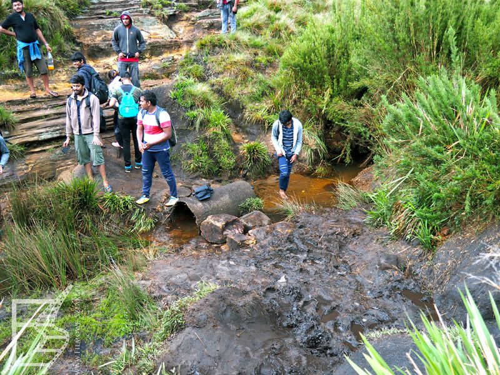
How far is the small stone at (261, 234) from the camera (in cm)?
688.3
